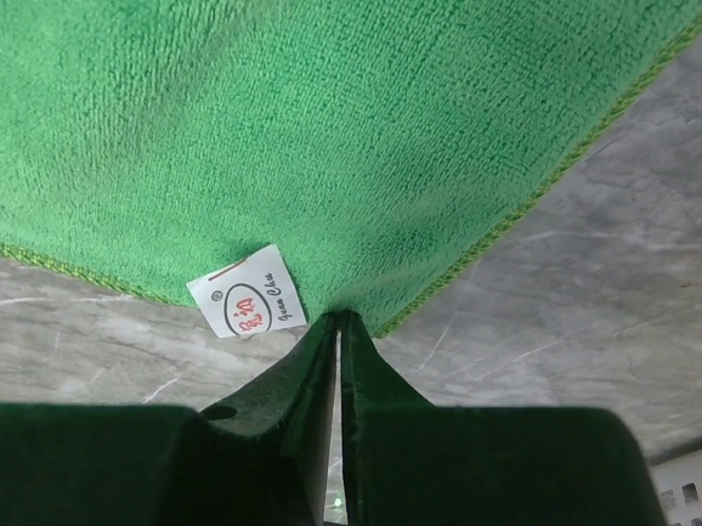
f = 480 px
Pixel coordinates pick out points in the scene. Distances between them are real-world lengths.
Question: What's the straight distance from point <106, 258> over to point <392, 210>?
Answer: 79 millimetres

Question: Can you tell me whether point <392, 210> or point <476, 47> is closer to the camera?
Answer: point <476, 47>

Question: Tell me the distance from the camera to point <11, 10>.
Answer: 84 millimetres

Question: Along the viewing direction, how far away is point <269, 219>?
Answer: 118 millimetres

